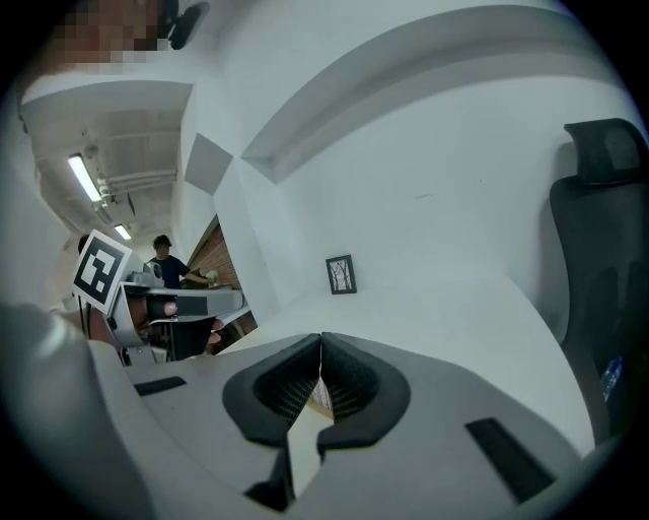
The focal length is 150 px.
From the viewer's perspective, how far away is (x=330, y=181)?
54.8 cm

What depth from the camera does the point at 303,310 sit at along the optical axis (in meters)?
0.578

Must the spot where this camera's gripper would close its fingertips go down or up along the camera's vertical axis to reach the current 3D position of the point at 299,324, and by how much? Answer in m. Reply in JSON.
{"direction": "down", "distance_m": 0.166}

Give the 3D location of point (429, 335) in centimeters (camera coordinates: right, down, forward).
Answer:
(22.7, 16.4, 26.8)

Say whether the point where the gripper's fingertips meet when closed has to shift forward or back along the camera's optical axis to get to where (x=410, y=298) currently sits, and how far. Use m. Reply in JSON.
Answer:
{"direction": "forward", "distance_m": 0.321}

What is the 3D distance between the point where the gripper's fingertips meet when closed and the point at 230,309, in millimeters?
113

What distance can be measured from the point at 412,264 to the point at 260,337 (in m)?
0.559

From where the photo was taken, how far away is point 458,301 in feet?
1.046

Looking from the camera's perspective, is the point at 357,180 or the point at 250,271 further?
the point at 250,271

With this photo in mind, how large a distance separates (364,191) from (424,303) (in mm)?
397

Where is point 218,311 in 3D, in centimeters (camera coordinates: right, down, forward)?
(-11.6, 5.8, 14.7)

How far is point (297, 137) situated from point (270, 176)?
22.7 cm

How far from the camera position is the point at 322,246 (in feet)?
2.155

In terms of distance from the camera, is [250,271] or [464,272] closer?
[464,272]

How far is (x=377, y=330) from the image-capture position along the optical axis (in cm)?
35.0

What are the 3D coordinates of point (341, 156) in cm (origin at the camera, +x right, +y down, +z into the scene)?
(6.6, -36.6, 49.2)

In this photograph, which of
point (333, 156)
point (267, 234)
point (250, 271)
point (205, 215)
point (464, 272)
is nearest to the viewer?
point (464, 272)

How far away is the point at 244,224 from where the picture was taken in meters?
0.639

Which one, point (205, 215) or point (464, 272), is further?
point (205, 215)

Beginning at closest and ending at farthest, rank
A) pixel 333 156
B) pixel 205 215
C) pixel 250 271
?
1. pixel 333 156
2. pixel 250 271
3. pixel 205 215

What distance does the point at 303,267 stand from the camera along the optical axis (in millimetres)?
762

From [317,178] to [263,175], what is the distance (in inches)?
11.35

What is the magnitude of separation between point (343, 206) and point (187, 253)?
10.574 feet

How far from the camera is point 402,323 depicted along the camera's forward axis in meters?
0.341

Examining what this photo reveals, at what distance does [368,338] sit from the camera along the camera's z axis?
333 millimetres

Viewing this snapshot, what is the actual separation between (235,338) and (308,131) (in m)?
2.533

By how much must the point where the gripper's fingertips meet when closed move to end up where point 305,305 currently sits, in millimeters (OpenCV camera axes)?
(-63, 138, 508)
